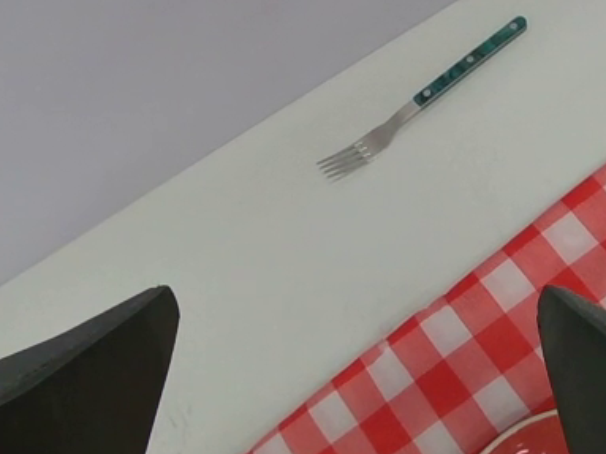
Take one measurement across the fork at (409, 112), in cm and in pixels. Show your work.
Actual size: about 21.5 cm
Opposite edges: (326, 174), (526, 27)
Size in the image = sqrt((526 - 326)^2 + (174 - 27)^2) = 248 px
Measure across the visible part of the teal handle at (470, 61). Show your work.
Actual size: about 11.7 cm
Opposite edges: (416, 104), (525, 20)
Size in the image = sqrt((525 - 416)^2 + (104 - 20)^2) = 138 px
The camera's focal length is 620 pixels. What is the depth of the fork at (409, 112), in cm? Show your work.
Depth = focal length * actual size / size in the image = 620 * 21.5 / 248 = 53.8 cm
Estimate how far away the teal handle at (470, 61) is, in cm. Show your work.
Depth = focal length * actual size / size in the image = 620 * 11.7 / 138 = 52.6 cm
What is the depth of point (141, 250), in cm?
61.5
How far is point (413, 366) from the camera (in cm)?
47.7
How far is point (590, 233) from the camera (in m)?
0.462
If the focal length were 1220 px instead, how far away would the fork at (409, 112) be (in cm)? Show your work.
Depth = focal length * actual size / size in the image = 1220 * 21.5 / 248 = 105.8 cm
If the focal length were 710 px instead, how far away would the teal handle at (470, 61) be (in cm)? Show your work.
Depth = focal length * actual size / size in the image = 710 * 11.7 / 138 = 60.2 cm
